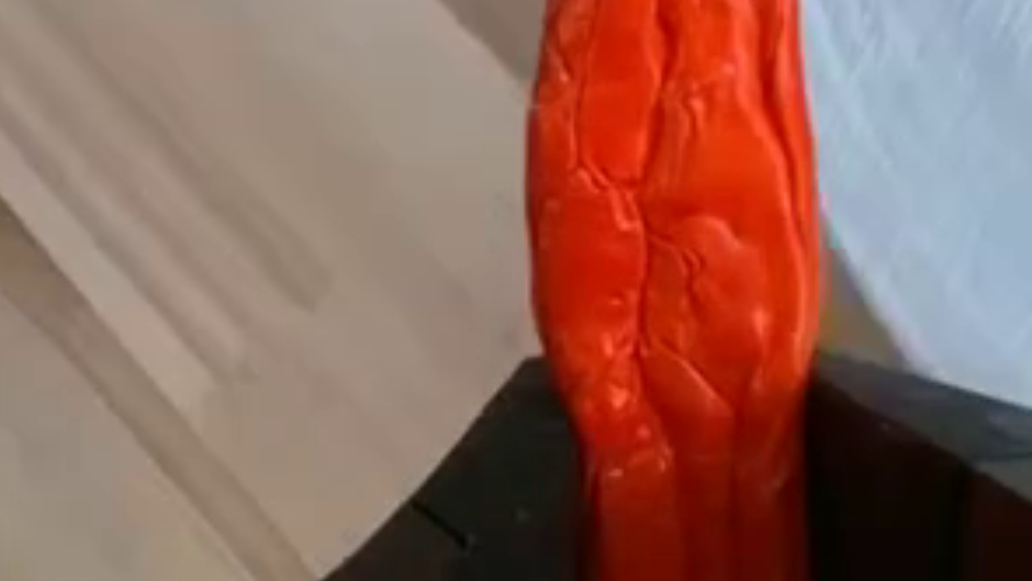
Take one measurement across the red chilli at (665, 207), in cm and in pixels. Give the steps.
Real span ≈ 2.2 cm
Edges: (531, 214), (814, 200)
Span in the image = √((814 - 531)² + (214 - 200)²) = 283 px
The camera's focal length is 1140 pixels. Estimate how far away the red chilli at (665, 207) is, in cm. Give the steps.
Distance = focal length · real span / span in the image = 1140 · 2.2 / 283 = 8.9 cm
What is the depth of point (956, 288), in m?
0.19
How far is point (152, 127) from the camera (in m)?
0.21
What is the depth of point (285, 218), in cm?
20.7
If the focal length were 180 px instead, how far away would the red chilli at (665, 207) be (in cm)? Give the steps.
Distance = focal length · real span / span in the image = 180 · 2.2 / 283 = 1.4 cm
